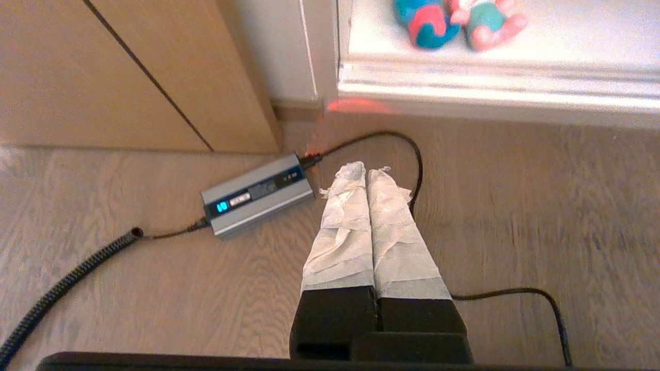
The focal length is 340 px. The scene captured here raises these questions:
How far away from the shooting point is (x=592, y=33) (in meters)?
0.761

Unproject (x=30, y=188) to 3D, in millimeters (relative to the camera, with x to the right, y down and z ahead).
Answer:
(-701, 3, 790)

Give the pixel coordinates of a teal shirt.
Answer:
(487, 23)

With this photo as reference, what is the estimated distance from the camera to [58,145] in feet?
2.572

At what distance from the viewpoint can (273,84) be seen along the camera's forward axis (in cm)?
72.5

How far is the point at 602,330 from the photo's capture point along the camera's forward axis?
0.628m

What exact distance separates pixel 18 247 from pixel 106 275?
22.7cm

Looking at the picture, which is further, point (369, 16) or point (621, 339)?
point (369, 16)

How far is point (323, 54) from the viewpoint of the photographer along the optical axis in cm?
64.5

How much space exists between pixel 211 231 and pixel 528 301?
66.4 centimetres

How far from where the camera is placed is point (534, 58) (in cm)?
74.7

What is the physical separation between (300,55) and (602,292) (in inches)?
29.48

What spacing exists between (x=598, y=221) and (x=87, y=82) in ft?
3.301

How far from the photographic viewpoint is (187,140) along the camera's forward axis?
731 millimetres

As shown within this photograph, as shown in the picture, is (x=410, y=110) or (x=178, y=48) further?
(x=410, y=110)

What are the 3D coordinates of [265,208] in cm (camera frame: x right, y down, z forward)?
(-12.9, 4.3, 69.1)

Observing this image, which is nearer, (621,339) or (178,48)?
(178,48)

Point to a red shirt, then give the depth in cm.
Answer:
[427, 18], 70.5 cm

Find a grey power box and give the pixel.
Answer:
(258,195)

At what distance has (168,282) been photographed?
0.699 meters
